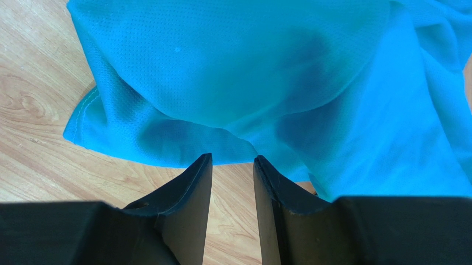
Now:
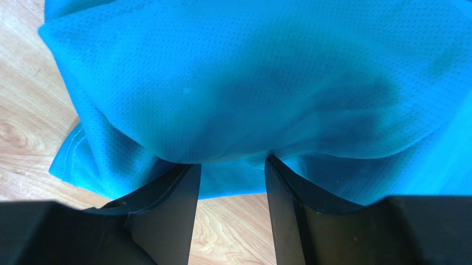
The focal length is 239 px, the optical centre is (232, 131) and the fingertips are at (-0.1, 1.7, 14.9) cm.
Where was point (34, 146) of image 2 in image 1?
[50, 117]
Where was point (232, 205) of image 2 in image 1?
[222, 176]
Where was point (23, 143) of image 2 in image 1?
[41, 114]
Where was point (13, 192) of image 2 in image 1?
[31, 161]
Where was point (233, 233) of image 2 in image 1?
[224, 205]
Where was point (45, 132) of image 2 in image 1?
[59, 104]
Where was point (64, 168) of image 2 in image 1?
[75, 130]
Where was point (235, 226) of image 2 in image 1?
[226, 198]
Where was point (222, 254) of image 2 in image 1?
[215, 227]
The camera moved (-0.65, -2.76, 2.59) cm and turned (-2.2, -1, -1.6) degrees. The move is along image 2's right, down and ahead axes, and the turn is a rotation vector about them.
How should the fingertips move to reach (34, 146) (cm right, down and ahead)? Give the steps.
Same point in image 1: (50, 117)
Lens distortion: small
Without the rotation = (50, 117) rotated by (2.2, 1, 1.6) degrees = (56, 103)
Disparity in y = 103 − 146 = -43 px
Pixels from centre = 103 − 131 = -28 px
Depth = (focal length × move down − pixels from centre × move ahead) / disparity = (239 × (-2.76) − (-28) × 2.59) / (-43) = (-659.64 − (-72.52)) / (-43) = -587.12 / (-43) = 13.7 cm
Right of the camera ≈ -11.5 cm
Down from the camera ≈ 0.9 cm
Offset = (right, down, depth) − fingertips = (-11.5, 0.9, 13.7) − (-0.1, 1.7, 14.9) = (-11.4, -0.8, -1.2) cm
Would closing now pinch that exact spot? no
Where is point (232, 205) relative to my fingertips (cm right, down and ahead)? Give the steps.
Same point in image 1: (222, 176)
Lens distortion: small
Without the rotation = (222, 176) rotated by (2.2, 1, 1.6) degrees = (225, 166)
Disparity in y = 166 − 205 = -39 px
Pixels from centre = 166 − 131 = 35 px
Depth = (focal length × move down − pixels from centre × move ahead) / disparity = (239 × (-2.76) − 35 × 2.59) / (-39) = (-659.64 − 90.65) / (-39) = -750.29 / (-39) = 19.2 cm
Right of the camera = (x − centre x) × depth / focal length = (232 − 232) × 19.2 / 239 = 0.0 cm
Down from the camera = (y − centre y) × depth / focal length = (205 − 131) × 19.2 / 239 = 5.9 cm
Offset = (right, down, depth) − fingertips = (0.0, 5.9, 19.2) − (-0.1, 1.7, 14.9) = (0.1, 4.2, 4.3) cm
Would closing now pinch that exact spot? no
